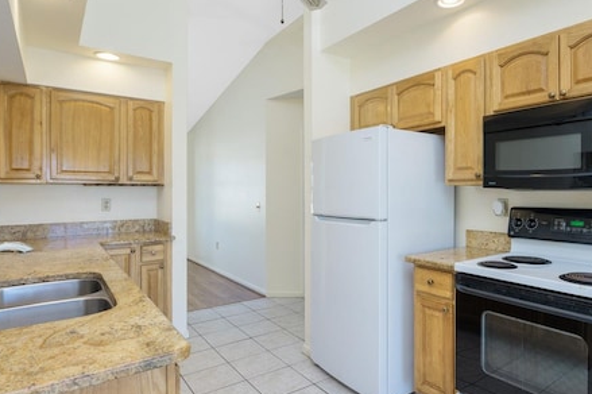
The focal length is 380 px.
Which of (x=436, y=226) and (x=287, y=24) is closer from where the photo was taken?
(x=436, y=226)

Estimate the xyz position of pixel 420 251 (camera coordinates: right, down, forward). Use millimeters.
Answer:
(806, 351, 2371)

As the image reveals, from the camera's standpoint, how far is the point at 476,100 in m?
2.10

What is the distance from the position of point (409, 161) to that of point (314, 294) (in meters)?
1.19

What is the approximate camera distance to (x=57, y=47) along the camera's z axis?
3.21 meters

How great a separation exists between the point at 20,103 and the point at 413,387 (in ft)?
11.7

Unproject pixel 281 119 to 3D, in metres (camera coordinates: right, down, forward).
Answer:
(-0.15, -0.95, 4.75)

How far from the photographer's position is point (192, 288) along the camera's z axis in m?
5.31

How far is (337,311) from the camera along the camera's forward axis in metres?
2.53

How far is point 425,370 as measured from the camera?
7.05 feet

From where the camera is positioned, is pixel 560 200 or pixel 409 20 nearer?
pixel 560 200

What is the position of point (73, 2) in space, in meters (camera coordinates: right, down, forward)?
(-1.20, -1.07, 2.27)

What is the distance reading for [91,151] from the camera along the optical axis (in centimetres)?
346

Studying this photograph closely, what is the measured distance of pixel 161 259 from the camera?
342cm

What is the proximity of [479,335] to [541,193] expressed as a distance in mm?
906

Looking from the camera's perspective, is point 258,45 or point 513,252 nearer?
point 513,252

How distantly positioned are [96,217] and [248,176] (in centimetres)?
192

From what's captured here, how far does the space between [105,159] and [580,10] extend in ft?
11.7

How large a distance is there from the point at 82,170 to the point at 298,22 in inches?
99.1

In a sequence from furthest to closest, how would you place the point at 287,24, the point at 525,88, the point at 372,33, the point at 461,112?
the point at 287,24 > the point at 372,33 > the point at 461,112 > the point at 525,88

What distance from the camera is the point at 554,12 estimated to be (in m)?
1.87

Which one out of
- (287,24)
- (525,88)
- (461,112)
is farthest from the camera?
(287,24)

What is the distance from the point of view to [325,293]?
2.65 meters
